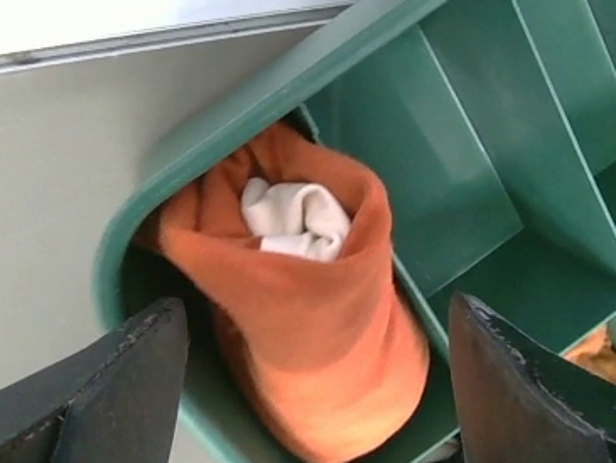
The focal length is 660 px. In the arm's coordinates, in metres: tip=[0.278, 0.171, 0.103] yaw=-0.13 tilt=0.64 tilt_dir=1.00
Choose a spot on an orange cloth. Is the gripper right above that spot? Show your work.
Orange cloth: pixel (326, 352)
Going straight down, the gripper lands at: (314, 312)
Offset right in the image ~ 0.003 m
Offset up in the image ~ -0.011 m
Image right, in the arm's axes = (cos(yaw), sin(yaw)) = (cos(-0.13), sin(-0.13)) = (0.992, -0.130)
Image up, in the arm's axes = (-sin(yaw), cos(yaw)) = (0.130, 0.992)
Move = offset right * image right + offset up * image up = 0.003 * (0.992, -0.130) + (-0.011) * (0.130, 0.992) = (0.002, -0.011) m
Target = tip + move = (0.278, 0.171) + (0.002, -0.011) = (0.280, 0.160) m
Length of the move = sqrt(0.002**2 + (-0.011)**2) = 0.011 m
Lined up (within 0.02 m)? 0.011 < 0.02, so yes
